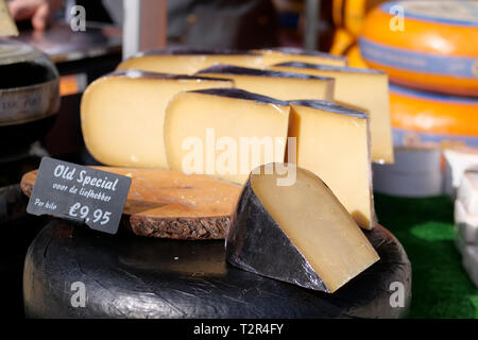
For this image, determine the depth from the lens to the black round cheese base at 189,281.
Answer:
84.5 cm.
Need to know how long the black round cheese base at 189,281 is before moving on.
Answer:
32.5 cm.
